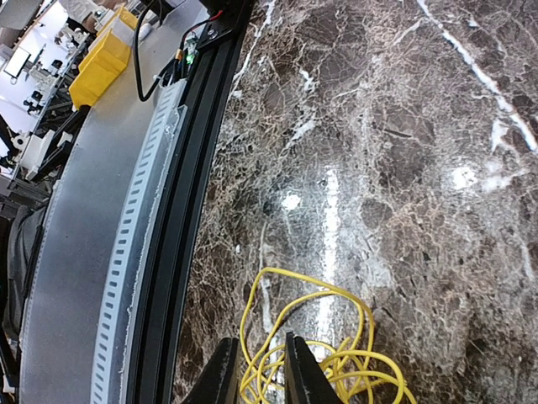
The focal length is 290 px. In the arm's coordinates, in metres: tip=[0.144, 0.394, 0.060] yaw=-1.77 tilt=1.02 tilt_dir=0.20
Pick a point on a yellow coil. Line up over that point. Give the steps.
Yellow coil: pixel (336, 332)
Spot straight below the gripper: (315, 343)
Gap right in the image ≈ 0.011 m
Gap up in the image ≈ 0.005 m
Image right, in the arm's axes = (cos(yaw), sin(yaw)) = (cos(-1.77), sin(-1.77)) = (-0.198, -0.980)
Image up, in the arm's axes = (-sin(yaw), cos(yaw)) = (0.980, -0.198)
Move = gap right * image right + gap up * image up = 0.011 * (-0.198, -0.980) + 0.005 * (0.980, -0.198) = (0.003, -0.012) m
Target = tip + move = (0.144, 0.394) + (0.003, -0.012) = (0.147, 0.382) m
Length of the move = sqrt(0.003^2 + (-0.012)^2) = 0.012 m
Already lined up (within 0.02 m)? 0.012 < 0.02, so yes
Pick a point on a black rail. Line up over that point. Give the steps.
Black rail: pixel (181, 219)
Spot straight below the gripper: (315, 343)
Gap right in the image ≈ -0.110 m
Gap up in the image ≈ 0.094 m
Image right, in the arm's axes = (cos(yaw), sin(yaw)) = (cos(-1.77), sin(-1.77)) = (-0.198, -0.980)
Image up, in the arm's axes = (-sin(yaw), cos(yaw)) = (0.980, -0.198)
Move = gap right * image right + gap up * image up = -0.110 * (-0.198, -0.980) + 0.094 * (0.980, -0.198) = (0.114, 0.089) m
Target = tip + move = (0.144, 0.394) + (0.114, 0.089) = (0.258, 0.483) m
Length of the move = sqrt(0.114^2 + 0.089^2) = 0.145 m
Already lined up (within 0.02 m)? 0.145 >= 0.02, so no
